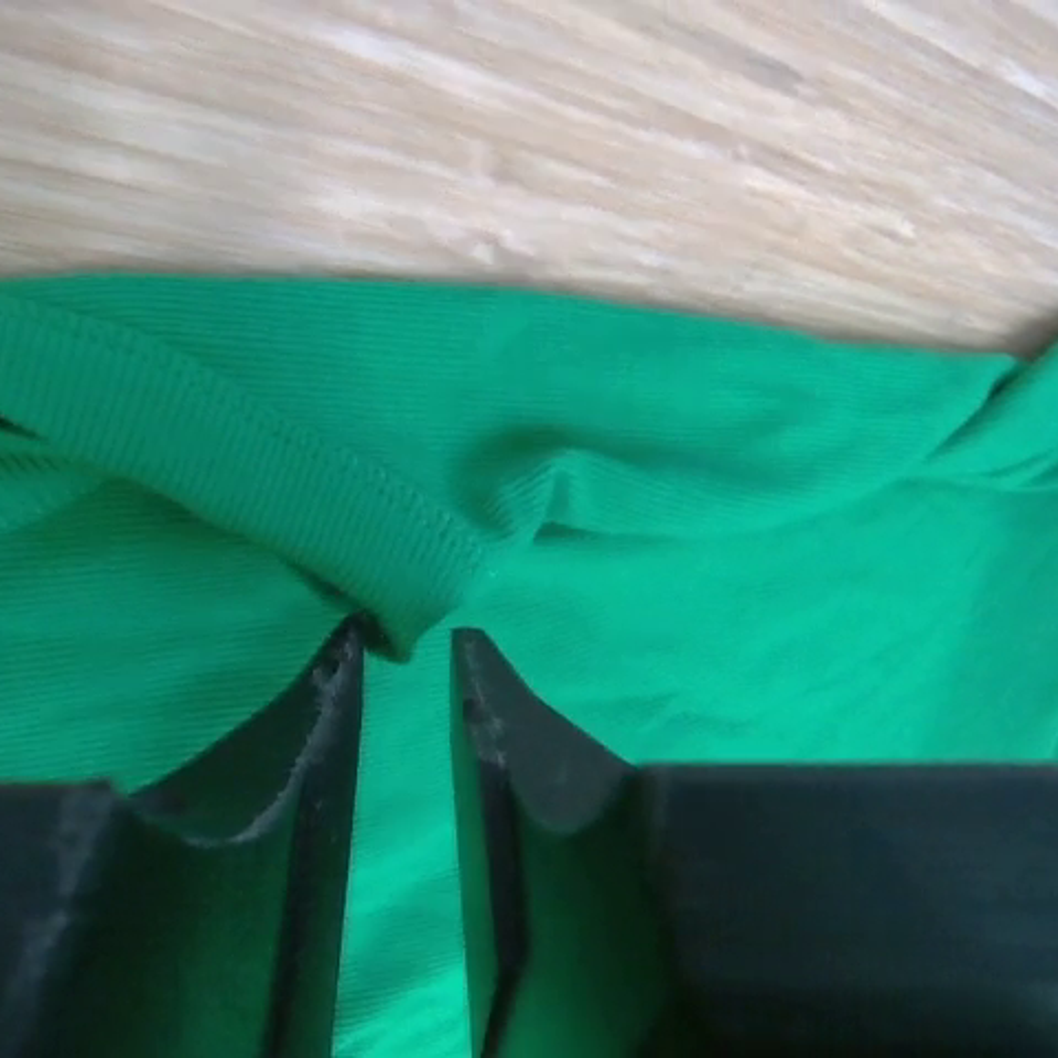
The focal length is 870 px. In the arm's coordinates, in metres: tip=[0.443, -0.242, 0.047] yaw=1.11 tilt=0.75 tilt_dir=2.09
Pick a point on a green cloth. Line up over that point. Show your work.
Green cloth: pixel (47, 523)
Spot straight below the gripper: (371, 611)
Offset right in the image ≈ -0.053 m
Offset up in the image ≈ 0.022 m
Image right, in the arm's axes = (cos(yaw), sin(yaw)) = (cos(1.11), sin(1.11)) = (0.445, 0.896)
Image up, in the arm's axes = (-sin(yaw), cos(yaw)) = (-0.896, 0.445)
Move = offset right × image right + offset up × image up = -0.053 × (0.445, 0.896) + 0.022 × (-0.896, 0.445) = (-0.043, -0.038) m
Goal = tip + move = (0.443, -0.242) + (-0.043, -0.038) = (0.400, -0.280) m
Distance to move = √((-0.043)² + (-0.038)²) = 0.057 m
Lined up before the move (within 0.02 m)? 0.057 ≥ 0.02, so no
